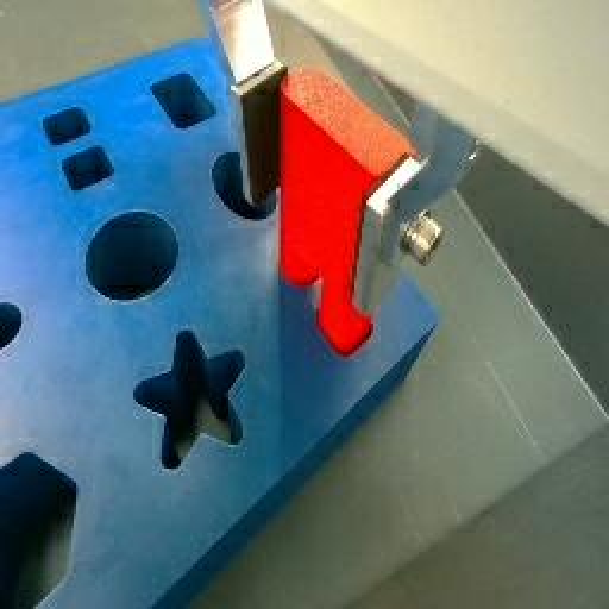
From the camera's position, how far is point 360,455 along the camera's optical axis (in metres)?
0.20

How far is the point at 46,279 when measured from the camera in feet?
0.53

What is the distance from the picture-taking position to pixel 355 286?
13.0 cm

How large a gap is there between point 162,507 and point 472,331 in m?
0.20

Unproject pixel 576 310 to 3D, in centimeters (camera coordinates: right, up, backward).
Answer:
(17.8, -0.3, -23.4)

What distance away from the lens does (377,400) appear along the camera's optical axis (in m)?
0.19

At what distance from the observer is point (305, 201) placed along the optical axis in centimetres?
14.1

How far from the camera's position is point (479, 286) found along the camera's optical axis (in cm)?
25.8

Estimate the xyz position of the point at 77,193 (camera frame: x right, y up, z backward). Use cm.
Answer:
(-11.2, 4.2, -18.8)

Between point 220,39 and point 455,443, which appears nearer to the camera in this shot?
point 220,39

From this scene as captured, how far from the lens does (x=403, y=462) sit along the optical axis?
198 mm

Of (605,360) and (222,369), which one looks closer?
(222,369)

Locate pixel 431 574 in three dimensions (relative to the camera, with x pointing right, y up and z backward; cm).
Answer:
(6.0, -9.0, -16.4)

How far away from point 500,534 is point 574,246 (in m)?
0.15

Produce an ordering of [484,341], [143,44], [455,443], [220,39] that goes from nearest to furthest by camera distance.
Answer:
[220,39] → [455,443] → [484,341] → [143,44]

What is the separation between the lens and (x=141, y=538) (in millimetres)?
122

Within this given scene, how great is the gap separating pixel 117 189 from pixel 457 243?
228 millimetres

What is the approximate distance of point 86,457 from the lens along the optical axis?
0.430 ft

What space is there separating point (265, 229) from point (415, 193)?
0.10 meters

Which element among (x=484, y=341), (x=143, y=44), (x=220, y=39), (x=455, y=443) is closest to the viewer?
(x=220, y=39)

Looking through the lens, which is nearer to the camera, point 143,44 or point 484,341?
point 484,341

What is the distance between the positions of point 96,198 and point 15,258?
0.04 metres

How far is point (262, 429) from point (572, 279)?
0.707ft
